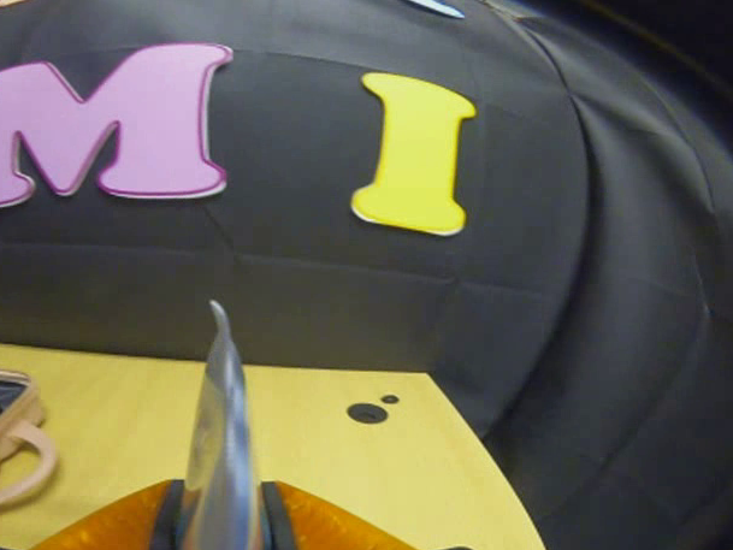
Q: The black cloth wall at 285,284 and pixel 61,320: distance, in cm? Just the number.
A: 34.9
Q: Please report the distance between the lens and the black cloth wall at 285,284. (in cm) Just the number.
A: 48.3
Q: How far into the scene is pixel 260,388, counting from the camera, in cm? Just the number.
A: 44.9
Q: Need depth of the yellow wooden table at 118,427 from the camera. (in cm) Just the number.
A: 28.6
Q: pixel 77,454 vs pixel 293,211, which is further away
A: pixel 293,211
